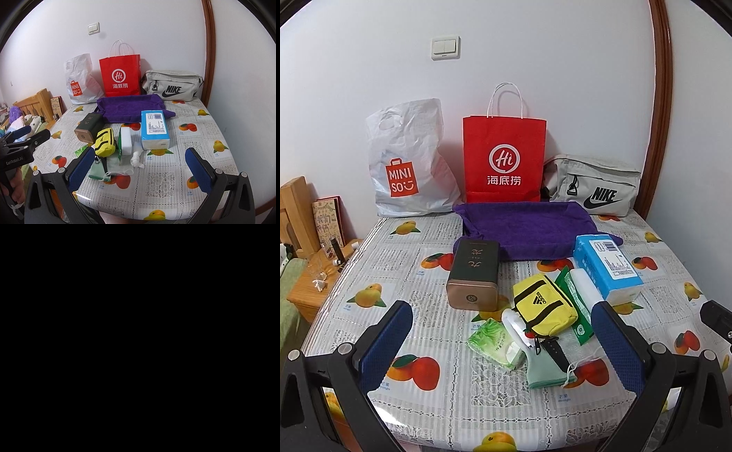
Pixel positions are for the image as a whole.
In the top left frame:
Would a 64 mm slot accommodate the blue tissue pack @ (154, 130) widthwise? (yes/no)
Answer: no
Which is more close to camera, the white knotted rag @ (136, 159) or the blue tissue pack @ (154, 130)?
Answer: the white knotted rag
